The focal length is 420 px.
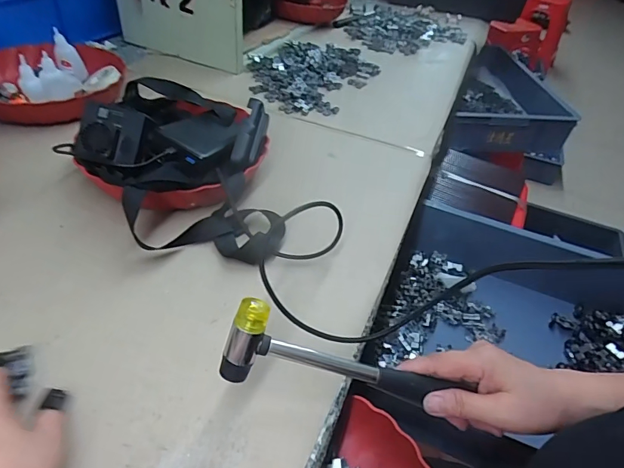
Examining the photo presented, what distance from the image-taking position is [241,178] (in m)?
0.501

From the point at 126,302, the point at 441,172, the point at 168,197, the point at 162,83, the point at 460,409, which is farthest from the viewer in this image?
the point at 441,172

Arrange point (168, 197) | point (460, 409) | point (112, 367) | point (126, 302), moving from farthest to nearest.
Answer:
point (168, 197) > point (126, 302) > point (112, 367) > point (460, 409)

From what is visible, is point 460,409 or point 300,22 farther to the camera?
point 300,22

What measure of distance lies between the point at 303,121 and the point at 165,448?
54.5cm

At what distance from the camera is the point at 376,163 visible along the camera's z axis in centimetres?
67.4

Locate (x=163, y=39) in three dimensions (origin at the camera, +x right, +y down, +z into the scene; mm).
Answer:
(-328, -432, 920)

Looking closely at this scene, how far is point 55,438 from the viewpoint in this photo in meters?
0.288

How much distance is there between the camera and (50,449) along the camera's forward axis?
27.7cm

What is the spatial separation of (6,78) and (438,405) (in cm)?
85.6

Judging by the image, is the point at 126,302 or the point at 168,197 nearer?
the point at 126,302

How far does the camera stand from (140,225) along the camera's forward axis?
496 millimetres

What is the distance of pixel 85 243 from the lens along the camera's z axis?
1.553 ft

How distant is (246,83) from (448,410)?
28.54 inches

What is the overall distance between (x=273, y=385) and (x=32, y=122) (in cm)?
54.9

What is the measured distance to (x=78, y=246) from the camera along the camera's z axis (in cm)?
47.2

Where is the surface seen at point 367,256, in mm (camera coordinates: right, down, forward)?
(95, 39, 709)

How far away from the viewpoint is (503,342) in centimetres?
73.9

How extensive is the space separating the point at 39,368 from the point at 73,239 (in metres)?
0.172

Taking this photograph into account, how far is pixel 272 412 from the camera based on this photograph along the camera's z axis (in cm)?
34.8

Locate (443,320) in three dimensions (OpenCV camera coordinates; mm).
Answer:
(238, 157, 754)

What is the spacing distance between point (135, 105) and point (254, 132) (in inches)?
7.29
